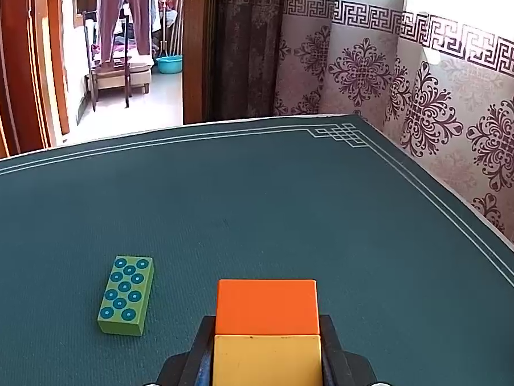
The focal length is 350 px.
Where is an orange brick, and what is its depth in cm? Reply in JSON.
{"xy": [259, 305], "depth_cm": 10.7}
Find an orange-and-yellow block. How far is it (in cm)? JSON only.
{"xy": [268, 338], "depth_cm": 9.9}
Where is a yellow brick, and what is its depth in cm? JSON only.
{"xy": [253, 367], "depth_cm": 9.4}
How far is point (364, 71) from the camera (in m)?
0.636
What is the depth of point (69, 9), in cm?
197.5
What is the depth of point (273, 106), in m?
0.925
